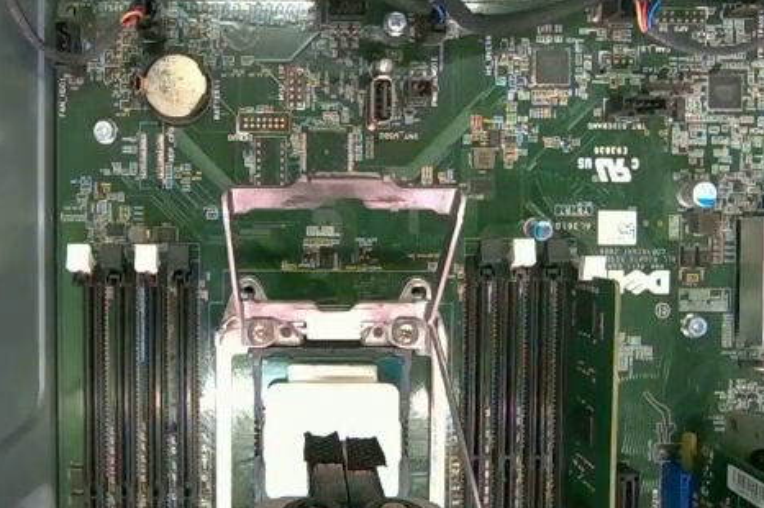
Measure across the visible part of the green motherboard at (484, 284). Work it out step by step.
Real size ≈ 23.0 cm
Edges: (57, 278), (741, 289)
Apparent size = √((741 - 57)² + (289 - 278)²) = 684 px
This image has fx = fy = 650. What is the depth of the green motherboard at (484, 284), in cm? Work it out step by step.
Distance from the camera = focal length × real size / apparent size = 650 × 23.0 / 684 = 21.9 cm
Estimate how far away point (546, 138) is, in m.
0.216
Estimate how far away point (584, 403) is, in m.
0.201
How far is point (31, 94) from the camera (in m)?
0.202
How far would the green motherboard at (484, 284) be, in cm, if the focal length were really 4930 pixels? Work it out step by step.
Distance from the camera = focal length × real size / apparent size = 4930 × 23.0 / 684 = 165.8 cm
